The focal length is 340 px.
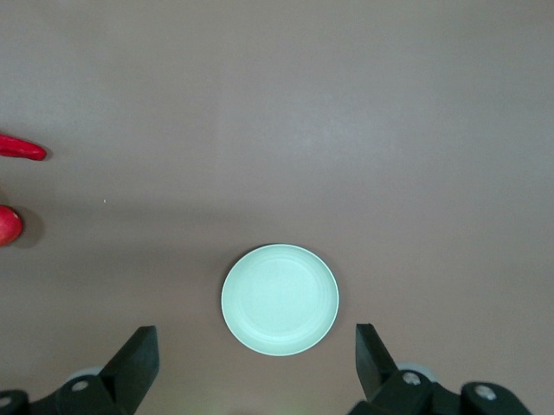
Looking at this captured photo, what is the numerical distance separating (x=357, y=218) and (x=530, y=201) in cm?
33.9

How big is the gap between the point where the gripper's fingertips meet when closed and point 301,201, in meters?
0.480

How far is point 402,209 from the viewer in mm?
641

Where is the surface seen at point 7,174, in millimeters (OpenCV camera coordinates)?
(-507, -65, 619)

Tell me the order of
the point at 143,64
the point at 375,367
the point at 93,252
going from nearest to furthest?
the point at 375,367 < the point at 143,64 < the point at 93,252

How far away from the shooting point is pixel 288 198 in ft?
2.080

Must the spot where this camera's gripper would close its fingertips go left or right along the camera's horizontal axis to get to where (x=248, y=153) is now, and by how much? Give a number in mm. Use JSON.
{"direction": "left", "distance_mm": 47}

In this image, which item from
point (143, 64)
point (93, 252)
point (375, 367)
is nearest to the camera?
point (375, 367)

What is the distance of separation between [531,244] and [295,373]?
1.767 feet

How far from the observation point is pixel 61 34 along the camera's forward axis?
1.924 ft

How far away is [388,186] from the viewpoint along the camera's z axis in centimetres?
63.4

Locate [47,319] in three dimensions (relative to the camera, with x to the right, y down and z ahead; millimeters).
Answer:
(-461, 220, 659)

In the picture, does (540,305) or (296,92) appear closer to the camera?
(296,92)

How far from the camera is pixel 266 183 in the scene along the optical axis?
630mm

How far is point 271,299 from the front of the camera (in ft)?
2.140

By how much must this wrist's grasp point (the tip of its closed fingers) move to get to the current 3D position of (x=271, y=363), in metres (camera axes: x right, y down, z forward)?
(-0.005, 0.256, 0.517)

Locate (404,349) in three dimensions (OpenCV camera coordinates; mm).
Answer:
(257, 289, 681)

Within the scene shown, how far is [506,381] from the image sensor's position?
69.6 cm

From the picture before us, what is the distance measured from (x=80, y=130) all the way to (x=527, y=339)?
0.972m

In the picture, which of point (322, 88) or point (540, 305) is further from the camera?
point (540, 305)

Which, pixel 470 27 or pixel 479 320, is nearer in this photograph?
pixel 470 27

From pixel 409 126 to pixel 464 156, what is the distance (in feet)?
0.394

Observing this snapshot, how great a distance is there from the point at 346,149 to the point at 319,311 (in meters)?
0.317

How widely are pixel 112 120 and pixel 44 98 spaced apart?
0.126 m

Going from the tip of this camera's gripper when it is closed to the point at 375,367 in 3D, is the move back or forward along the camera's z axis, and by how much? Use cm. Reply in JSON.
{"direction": "back", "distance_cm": 4.9}

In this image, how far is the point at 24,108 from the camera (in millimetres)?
603

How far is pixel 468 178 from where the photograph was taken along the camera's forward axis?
0.634 meters
